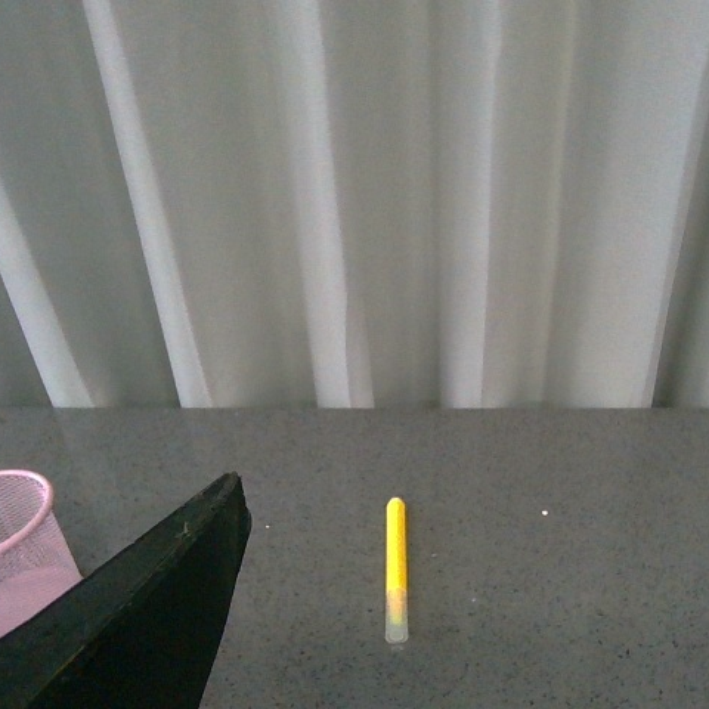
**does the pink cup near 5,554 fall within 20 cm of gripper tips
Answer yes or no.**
No

